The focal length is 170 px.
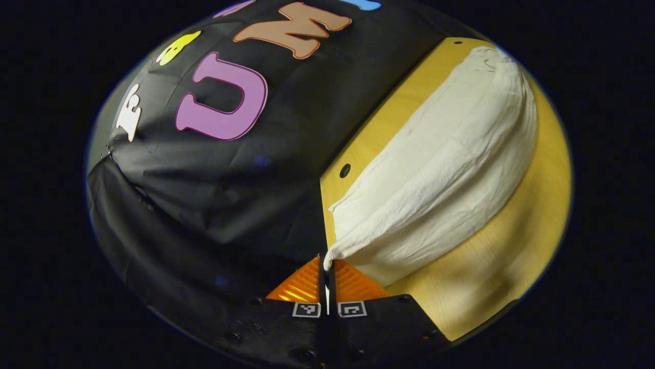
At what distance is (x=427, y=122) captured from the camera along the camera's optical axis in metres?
0.280

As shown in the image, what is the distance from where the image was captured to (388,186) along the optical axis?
0.321 meters

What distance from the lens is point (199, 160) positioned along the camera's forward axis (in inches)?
16.59

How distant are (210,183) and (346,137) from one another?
52.5 centimetres

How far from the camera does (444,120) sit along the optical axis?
0.238 m

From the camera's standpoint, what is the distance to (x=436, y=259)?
163 millimetres

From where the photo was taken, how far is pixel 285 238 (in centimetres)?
71.0

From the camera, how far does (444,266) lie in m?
0.148

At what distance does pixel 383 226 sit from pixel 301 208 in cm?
56.8

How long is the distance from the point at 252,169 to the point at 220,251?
42.0cm

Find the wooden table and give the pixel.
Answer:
[511, 255]

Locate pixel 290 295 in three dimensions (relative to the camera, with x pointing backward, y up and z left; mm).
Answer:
(-74, -70, 22)

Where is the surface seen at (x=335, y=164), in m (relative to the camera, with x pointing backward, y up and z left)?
(-0.592, 0.100, -0.029)

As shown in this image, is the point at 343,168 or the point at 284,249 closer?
the point at 343,168

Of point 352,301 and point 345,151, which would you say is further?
point 345,151

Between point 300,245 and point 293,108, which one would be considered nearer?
point 293,108

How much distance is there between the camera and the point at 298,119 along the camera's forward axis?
462 millimetres

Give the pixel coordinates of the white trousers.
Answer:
[440, 169]

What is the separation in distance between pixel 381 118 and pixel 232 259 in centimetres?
82.8
